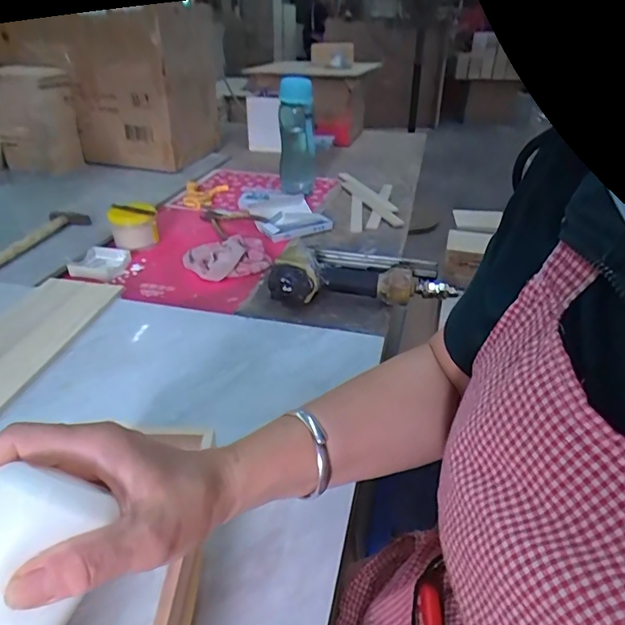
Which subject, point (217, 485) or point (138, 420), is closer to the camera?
point (217, 485)

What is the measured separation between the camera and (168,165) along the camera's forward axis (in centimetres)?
120.8

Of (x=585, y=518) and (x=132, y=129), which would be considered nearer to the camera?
(x=585, y=518)

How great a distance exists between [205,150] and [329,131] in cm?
35.6

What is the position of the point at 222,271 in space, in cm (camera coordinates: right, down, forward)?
(-14.2, -6.5, 77.9)

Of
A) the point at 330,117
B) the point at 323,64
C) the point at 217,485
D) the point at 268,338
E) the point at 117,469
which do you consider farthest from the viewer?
the point at 323,64

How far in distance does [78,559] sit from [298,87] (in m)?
0.969

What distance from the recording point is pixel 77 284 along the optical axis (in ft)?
2.303

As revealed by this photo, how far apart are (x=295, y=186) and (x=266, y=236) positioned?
0.268 m

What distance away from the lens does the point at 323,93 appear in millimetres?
1325

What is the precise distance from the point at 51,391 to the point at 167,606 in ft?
1.050

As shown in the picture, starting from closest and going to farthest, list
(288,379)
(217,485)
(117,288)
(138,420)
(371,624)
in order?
(217,485), (371,624), (138,420), (288,379), (117,288)

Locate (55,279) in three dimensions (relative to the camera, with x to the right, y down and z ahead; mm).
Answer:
(-375, -48, 716)

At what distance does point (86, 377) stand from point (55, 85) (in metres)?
0.919

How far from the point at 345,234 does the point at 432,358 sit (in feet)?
1.909

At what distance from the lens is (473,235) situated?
1.056 meters

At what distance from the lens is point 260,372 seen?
0.552 metres

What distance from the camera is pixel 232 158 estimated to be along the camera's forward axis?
53.55 inches

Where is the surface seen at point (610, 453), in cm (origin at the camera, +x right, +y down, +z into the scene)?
(10.7, 5.1, 17.7)

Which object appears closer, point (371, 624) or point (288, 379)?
point (371, 624)

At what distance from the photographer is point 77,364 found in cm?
55.8

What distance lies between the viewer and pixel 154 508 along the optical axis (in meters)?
0.244

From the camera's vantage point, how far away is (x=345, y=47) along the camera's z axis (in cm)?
147.5
